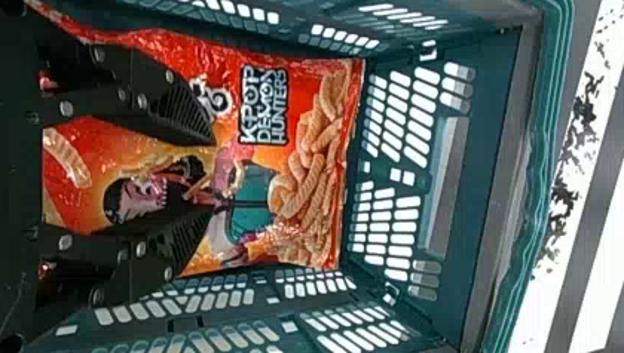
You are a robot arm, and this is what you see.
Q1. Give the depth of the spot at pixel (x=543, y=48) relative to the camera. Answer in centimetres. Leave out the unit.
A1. 14.9

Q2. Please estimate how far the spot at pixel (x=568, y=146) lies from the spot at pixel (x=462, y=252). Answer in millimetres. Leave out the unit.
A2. 2110

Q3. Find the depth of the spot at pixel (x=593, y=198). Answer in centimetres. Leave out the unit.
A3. 201.8

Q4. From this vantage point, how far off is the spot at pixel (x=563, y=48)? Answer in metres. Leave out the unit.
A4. 0.148

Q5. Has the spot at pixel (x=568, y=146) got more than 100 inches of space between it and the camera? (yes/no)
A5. No.

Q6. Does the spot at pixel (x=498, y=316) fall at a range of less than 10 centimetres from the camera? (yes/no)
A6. No.

